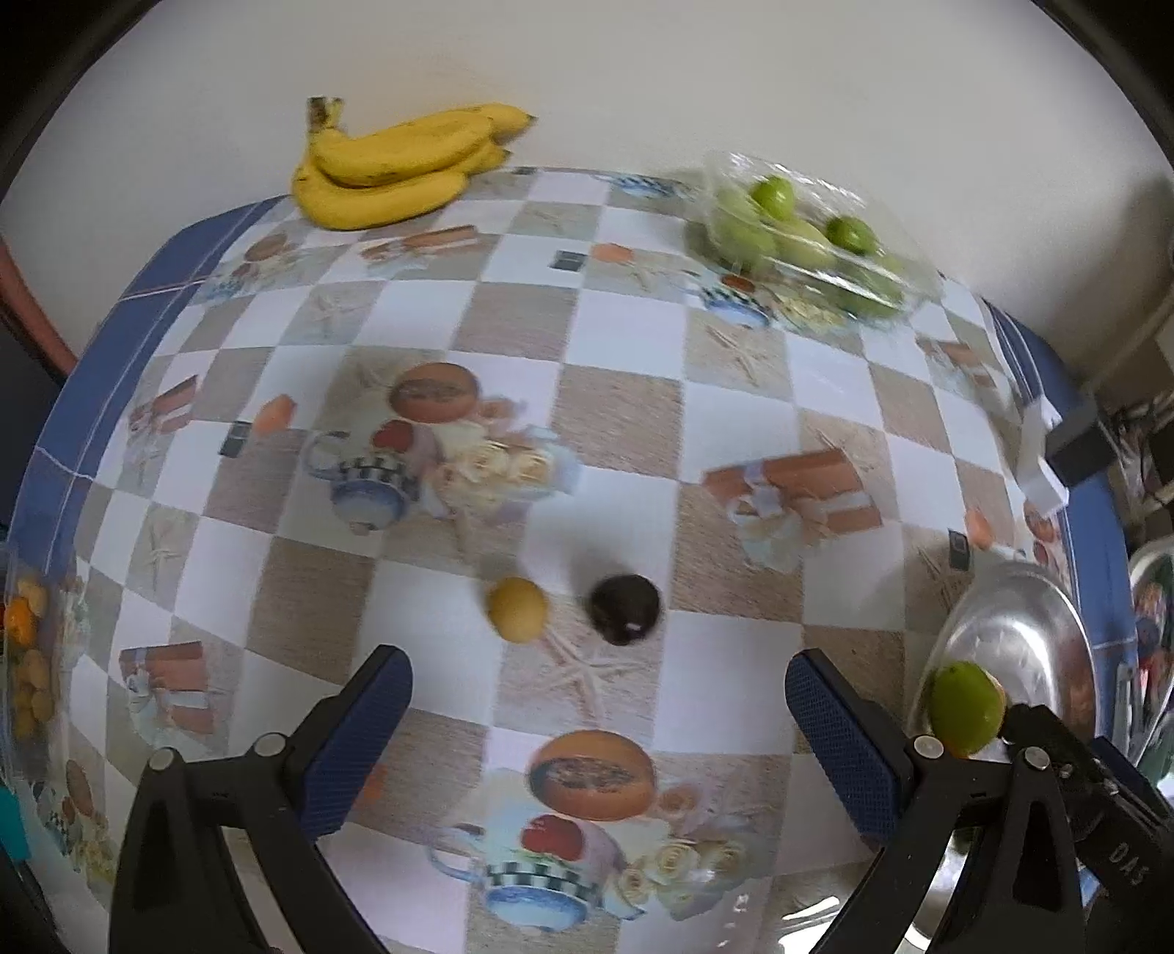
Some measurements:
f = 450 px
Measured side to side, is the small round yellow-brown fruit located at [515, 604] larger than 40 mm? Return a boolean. false
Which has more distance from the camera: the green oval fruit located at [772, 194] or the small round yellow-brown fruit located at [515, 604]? the green oval fruit
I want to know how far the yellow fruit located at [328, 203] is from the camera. about 262 mm
